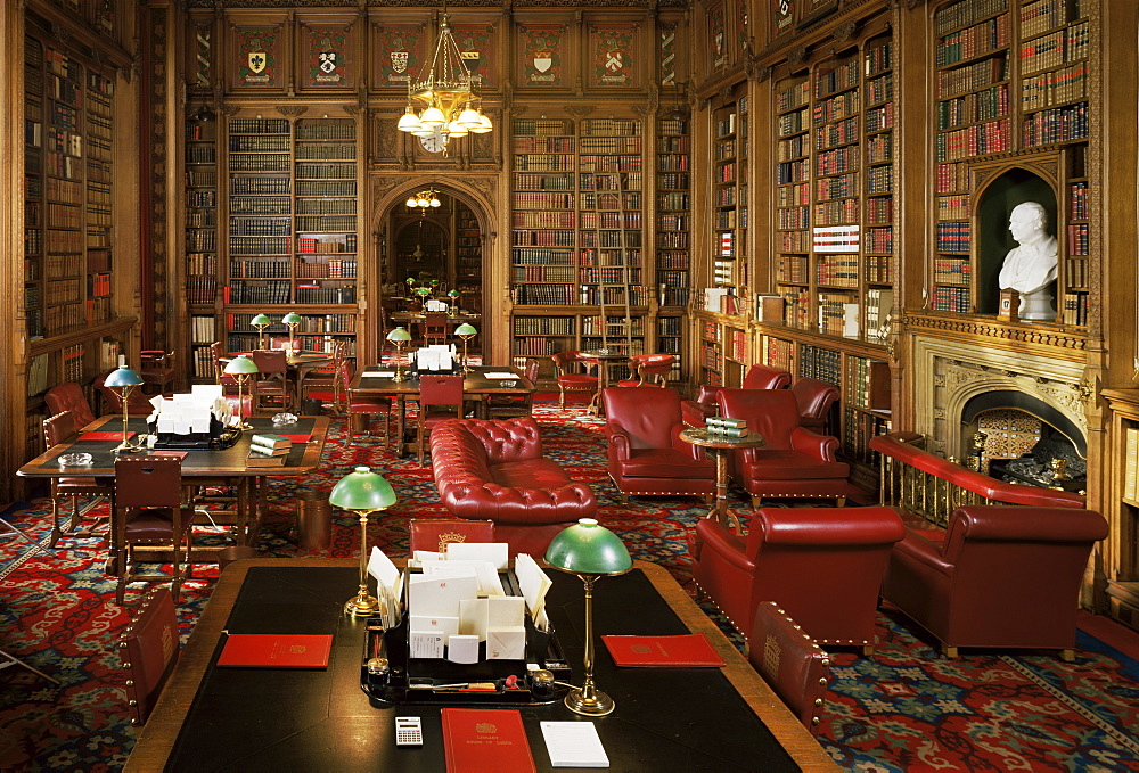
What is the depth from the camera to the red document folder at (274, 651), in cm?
371.5
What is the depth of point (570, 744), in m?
3.055
